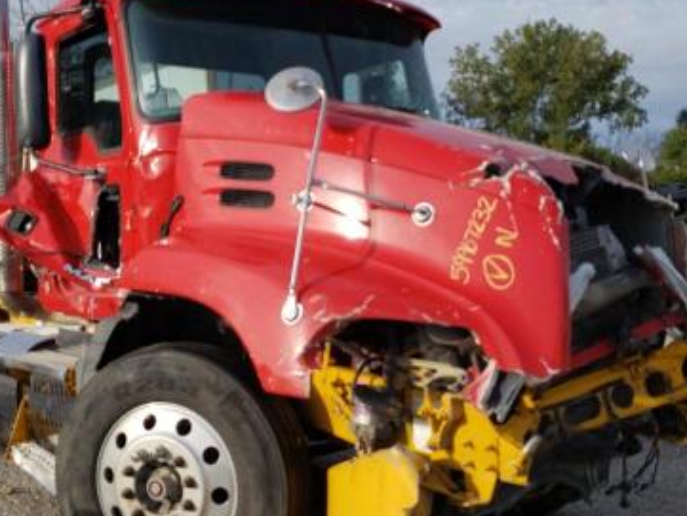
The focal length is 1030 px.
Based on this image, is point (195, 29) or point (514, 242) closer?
point (514, 242)

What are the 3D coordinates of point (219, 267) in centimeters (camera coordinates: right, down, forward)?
(-48, 4, 398)

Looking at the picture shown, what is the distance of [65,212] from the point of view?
5.54 meters

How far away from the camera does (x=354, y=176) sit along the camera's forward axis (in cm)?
388

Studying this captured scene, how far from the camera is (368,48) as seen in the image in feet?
17.4

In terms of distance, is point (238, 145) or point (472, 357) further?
point (238, 145)

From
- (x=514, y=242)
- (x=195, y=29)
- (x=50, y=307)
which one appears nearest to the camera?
(x=514, y=242)

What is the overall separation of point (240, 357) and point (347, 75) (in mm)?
1691

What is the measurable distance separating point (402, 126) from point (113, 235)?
193 centimetres

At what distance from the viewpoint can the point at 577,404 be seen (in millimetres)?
3847

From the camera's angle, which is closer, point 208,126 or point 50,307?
point 208,126

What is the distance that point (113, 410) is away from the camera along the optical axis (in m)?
4.20

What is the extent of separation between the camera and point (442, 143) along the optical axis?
3831 millimetres

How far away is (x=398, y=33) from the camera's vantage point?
216 inches

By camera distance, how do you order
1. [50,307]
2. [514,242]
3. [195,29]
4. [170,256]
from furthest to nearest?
[50,307]
[195,29]
[170,256]
[514,242]

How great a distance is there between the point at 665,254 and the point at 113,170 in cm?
260

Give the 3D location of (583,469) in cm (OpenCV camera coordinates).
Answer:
(95, 83, 413)

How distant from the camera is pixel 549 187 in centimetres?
355

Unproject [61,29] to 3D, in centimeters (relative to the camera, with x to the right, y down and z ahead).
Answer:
(-148, -120, 534)

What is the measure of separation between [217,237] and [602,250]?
153 centimetres

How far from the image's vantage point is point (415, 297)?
357cm

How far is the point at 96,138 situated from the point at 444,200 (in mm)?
2270

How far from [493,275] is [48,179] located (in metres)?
3.02
